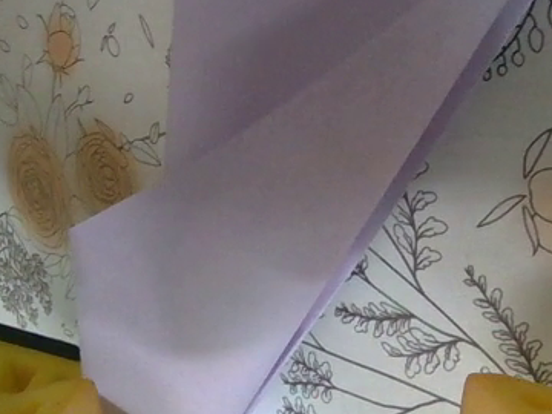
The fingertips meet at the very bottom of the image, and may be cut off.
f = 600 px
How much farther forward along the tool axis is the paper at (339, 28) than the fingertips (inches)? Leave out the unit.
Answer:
1.4
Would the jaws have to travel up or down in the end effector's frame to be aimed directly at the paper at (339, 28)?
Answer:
up
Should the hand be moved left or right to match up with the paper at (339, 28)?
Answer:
right
